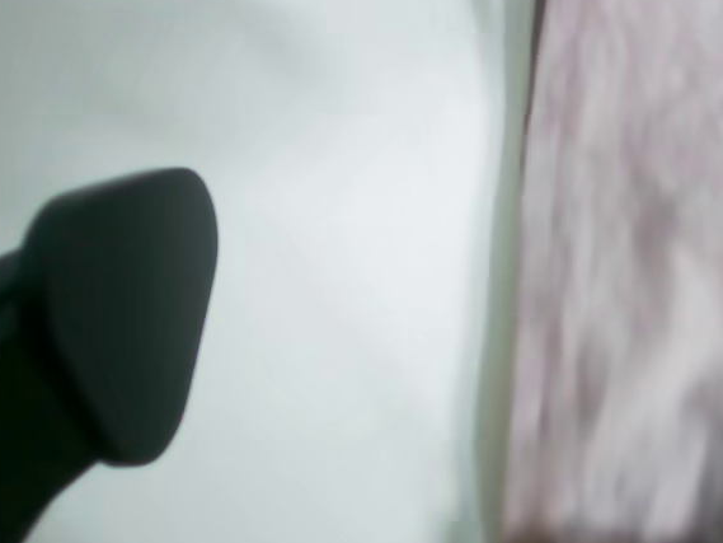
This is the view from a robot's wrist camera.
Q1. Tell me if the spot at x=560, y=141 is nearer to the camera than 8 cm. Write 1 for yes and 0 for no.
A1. 0

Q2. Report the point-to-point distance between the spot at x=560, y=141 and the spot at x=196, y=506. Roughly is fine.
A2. 14 cm

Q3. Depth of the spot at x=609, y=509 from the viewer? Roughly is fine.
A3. 19 cm

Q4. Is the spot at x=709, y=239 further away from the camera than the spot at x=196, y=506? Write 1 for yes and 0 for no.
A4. 0

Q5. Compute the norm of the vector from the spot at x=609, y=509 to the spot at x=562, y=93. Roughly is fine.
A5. 12 cm

